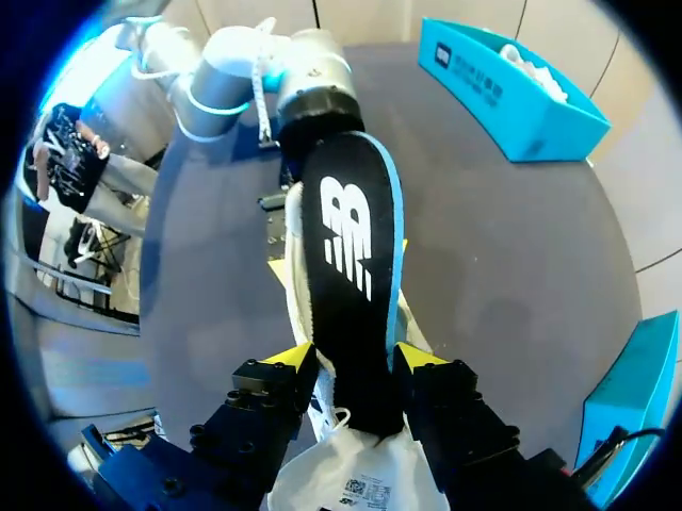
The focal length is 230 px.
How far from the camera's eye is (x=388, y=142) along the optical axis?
28.4cm

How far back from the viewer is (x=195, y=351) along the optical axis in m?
0.211

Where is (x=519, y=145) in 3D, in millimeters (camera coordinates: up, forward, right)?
(174, 235, 244)

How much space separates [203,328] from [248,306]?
0.076 metres

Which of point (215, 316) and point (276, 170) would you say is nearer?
point (215, 316)

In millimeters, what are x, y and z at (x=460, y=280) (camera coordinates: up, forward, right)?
(-20, 222, 112)

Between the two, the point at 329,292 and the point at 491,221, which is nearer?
the point at 329,292

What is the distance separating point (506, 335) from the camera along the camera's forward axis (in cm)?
19.9

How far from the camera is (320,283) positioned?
12.6cm

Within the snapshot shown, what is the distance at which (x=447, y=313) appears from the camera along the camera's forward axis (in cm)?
21.3

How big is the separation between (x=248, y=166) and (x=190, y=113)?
0.130 meters

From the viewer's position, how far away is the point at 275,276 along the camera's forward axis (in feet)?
0.770

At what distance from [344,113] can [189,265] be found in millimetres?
272

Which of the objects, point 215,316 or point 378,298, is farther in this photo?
point 215,316

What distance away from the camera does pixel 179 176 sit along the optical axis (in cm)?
30.3

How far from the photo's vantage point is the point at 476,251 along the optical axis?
23.0cm

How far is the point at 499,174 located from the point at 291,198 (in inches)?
11.62

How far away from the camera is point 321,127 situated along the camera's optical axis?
0.442 ft

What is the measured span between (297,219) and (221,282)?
173 mm

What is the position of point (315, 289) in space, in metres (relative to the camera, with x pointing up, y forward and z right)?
(-0.016, 0.127, -0.023)

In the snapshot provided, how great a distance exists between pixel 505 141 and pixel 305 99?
310 millimetres

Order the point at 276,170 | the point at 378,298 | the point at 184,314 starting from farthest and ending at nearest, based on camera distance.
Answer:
the point at 276,170 → the point at 184,314 → the point at 378,298

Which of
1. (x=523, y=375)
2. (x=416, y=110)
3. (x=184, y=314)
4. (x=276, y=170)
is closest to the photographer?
(x=523, y=375)
